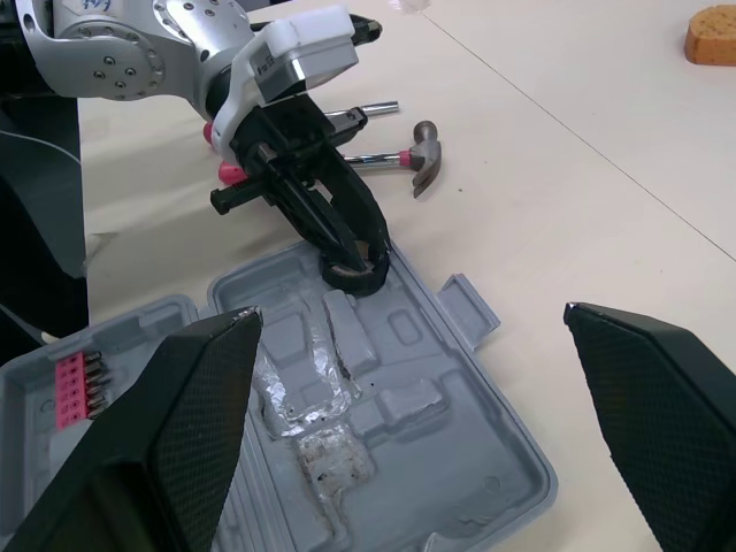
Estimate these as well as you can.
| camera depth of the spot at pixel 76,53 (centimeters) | 24.5 |
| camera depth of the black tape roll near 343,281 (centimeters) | 27.4 |
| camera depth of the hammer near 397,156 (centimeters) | 35.8 |
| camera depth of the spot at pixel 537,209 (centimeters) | 32.9 |
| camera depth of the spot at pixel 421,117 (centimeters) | 40.8 |
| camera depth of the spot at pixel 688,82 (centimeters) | 41.4 |
